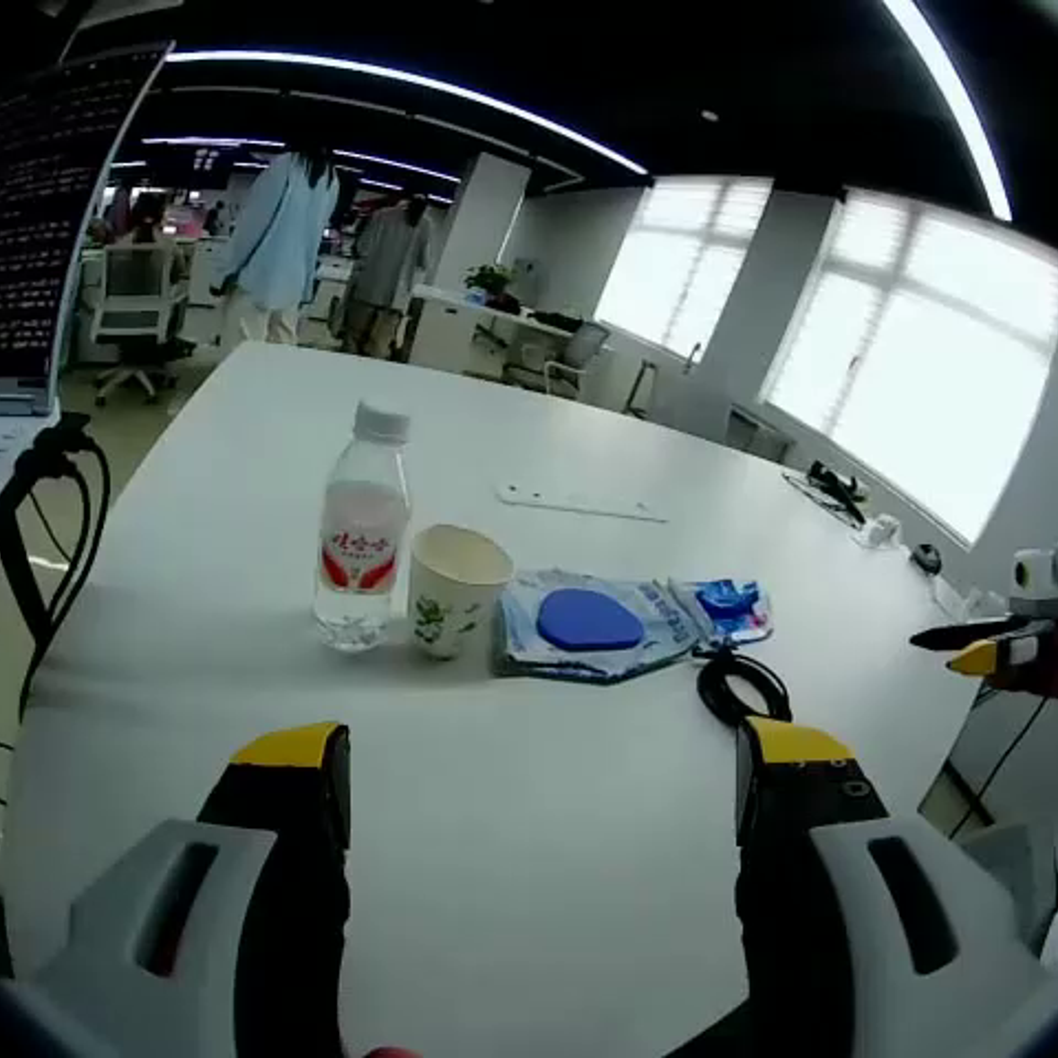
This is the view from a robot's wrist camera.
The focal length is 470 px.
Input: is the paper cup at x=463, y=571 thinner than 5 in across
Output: yes
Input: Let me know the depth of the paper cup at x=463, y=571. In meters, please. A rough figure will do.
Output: 0.32
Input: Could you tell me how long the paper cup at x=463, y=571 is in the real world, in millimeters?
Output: 90
